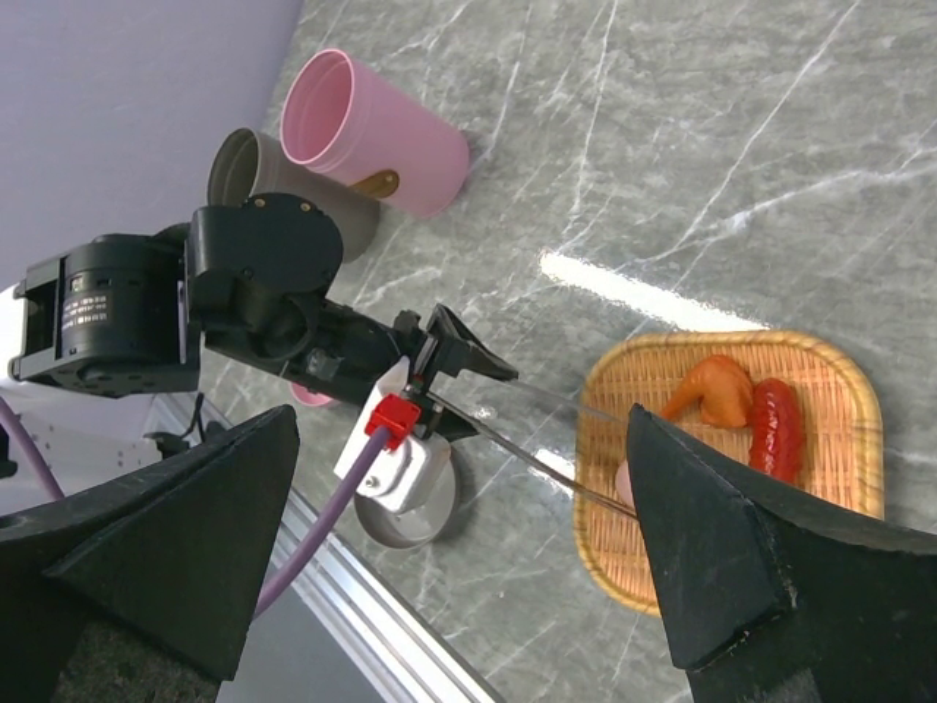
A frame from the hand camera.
- how far is the pink cup @ (349, 128) off the gripper centerline, left or right? Measure in millimeters.
- Left 108 millimeters.
- In the photo, does the woven orange tray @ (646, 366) appear to the left of the hand?
- No.
- how far forward must the claw go to be level with the pink cup @ (349, 128)
Measure in millimeters.
- ~372 millimeters.
- The woven orange tray — how far ahead of the fingertips along the approach axis? Measure in millimeters.
- ~187 millimeters.
